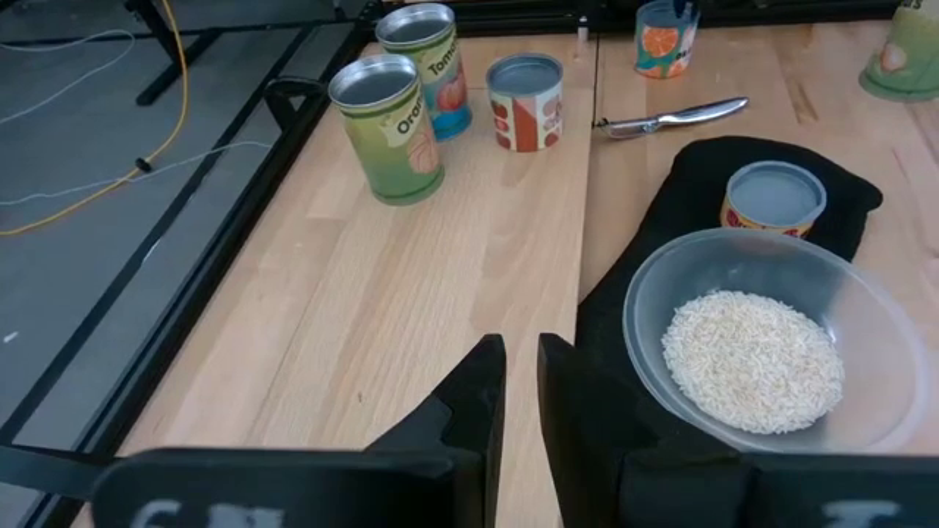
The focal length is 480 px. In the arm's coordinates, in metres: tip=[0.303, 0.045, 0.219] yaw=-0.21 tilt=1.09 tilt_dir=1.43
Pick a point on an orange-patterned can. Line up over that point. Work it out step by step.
Orange-patterned can: at (778, 198)
Going straight down, the gripper lands: below the image
Error right in the image: about 0.195 m
Error up in the image: about 0.213 m
Image right, in the arm's axes = (cos(yaw), sin(yaw)) = (cos(-0.21), sin(-0.21)) = (0.978, -0.208)
Image up, in the arm's axes = (-sin(yaw), cos(yaw)) = (0.208, 0.978)
Move = error right * image right + error up * image up = 0.195 * (0.978, -0.208) + 0.213 * (0.208, 0.978) = (0.235, 0.168) m
Goal = tip + move = (0.303, 0.045) + (0.235, 0.168) = (0.538, 0.213) m
Distance to move = sqrt(0.235^2 + 0.168^2) = 0.289 m
Lined up to begin with (within 0.02 m)? 0.289 >= 0.02, so no
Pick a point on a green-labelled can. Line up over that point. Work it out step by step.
Green-labelled can: at (376, 96)
Going straight down, the gripper lands: below the image
Error right in the image: about -0.096 m
Error up in the image: about 0.283 m
Image right, in the arm's axes = (cos(yaw), sin(yaw)) = (cos(-0.21), sin(-0.21)) = (0.978, -0.208)
Image up, in the arm's axes = (-sin(yaw), cos(yaw)) = (0.208, 0.978)
Move = error right * image right + error up * image up = -0.096 * (0.978, -0.208) + 0.283 * (0.208, 0.978) = (-0.035, 0.297) m
Goal = tip + move = (0.303, 0.045) + (-0.035, 0.297) = (0.268, 0.342) m
Distance to move = sqrt((-0.035)^2 + 0.297^2) = 0.299 m
Lined up to begin with (within 0.02 m)? 0.299 >= 0.02, so no
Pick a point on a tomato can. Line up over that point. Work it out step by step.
Tomato can: at (523, 78)
Going straight down, the gripper lands: below the image
Error right in the image: about 0.018 m
Error up in the image: about 0.325 m
Image right, in the arm's axes = (cos(yaw), sin(yaw)) = (cos(-0.21), sin(-0.21)) = (0.978, -0.208)
Image up, in the arm's axes = (-sin(yaw), cos(yaw)) = (0.208, 0.978)
Move = error right * image right + error up * image up = 0.018 * (0.978, -0.208) + 0.325 * (0.208, 0.978) = (0.085, 0.314) m
Goal = tip + move = (0.303, 0.045) + (0.085, 0.314) = (0.388, 0.359) m
Distance to move = sqrt(0.085^2 + 0.314^2) = 0.325 m
Lined up to begin with (within 0.02 m)? 0.325 >= 0.02, so no
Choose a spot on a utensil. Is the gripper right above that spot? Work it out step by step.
Utensil: at (627, 129)
Going straight down, the gripper lands: below the image
Error right in the image: about 0.120 m
Error up in the image: about 0.363 m
Image right, in the arm's axes = (cos(yaw), sin(yaw)) = (cos(-0.21), sin(-0.21)) = (0.978, -0.208)
Image up, in the arm's axes = (-sin(yaw), cos(yaw)) = (0.208, 0.978)
Move = error right * image right + error up * image up = 0.120 * (0.978, -0.208) + 0.363 * (0.208, 0.978) = (0.193, 0.330) m
Goal = tip + move = (0.303, 0.045) + (0.193, 0.330) = (0.496, 0.375) m
Distance to move = sqrt(0.193^2 + 0.330^2) = 0.382 m
Lined up (within 0.02 m)? 0.382 >= 0.02, so no
